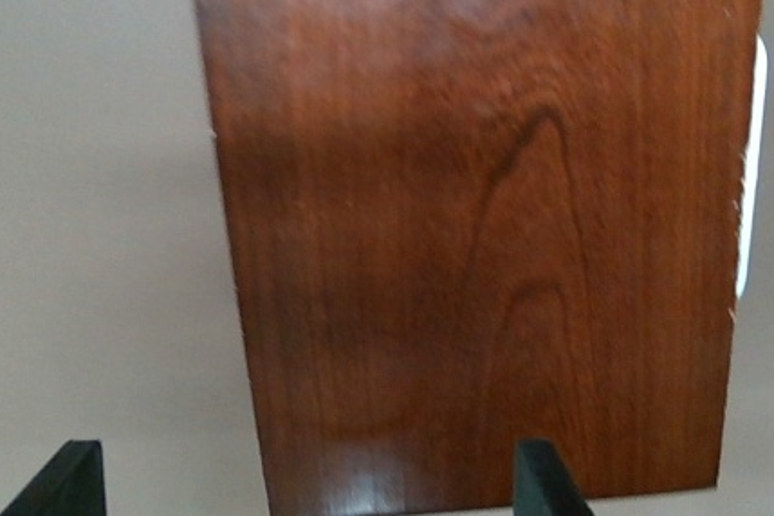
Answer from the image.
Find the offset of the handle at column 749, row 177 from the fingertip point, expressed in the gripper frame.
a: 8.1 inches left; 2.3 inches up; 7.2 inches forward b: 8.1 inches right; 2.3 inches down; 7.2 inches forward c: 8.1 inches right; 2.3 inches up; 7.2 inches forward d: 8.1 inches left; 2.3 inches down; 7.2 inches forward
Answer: c: 8.1 inches right; 2.3 inches up; 7.2 inches forward
